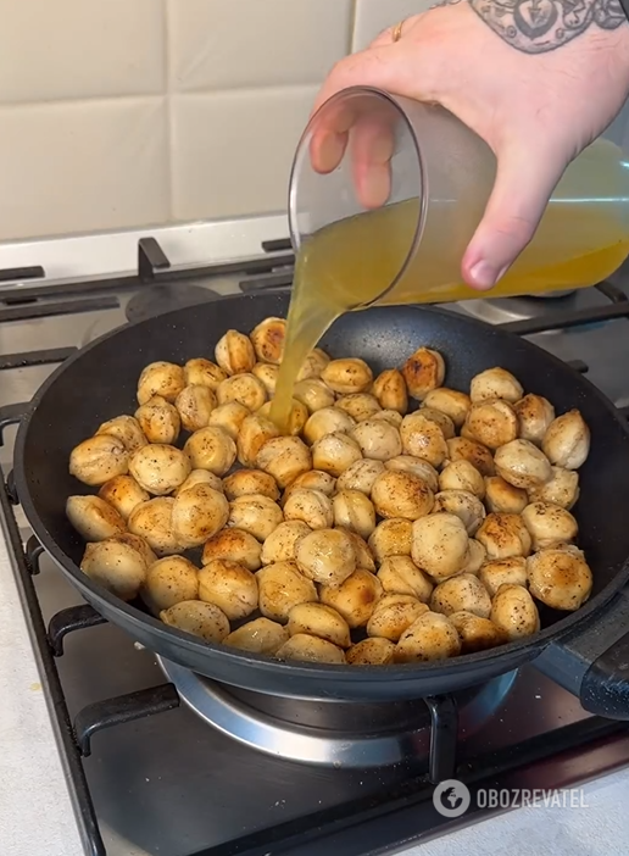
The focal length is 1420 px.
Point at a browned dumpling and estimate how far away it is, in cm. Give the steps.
Position in the image: (198, 620)
Edges: (163, 610), (228, 628)
Apparent size = sqrt((228 - 163)^2 + (628 - 610)^2) = 67 px
Physical size: about 2.9 cm
Distance = focal length * physical size / apparent size = 1420 * 2.9 / 67 = 61.5 cm
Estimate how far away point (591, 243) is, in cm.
65.9
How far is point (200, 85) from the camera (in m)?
0.805
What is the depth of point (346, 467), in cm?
71.4
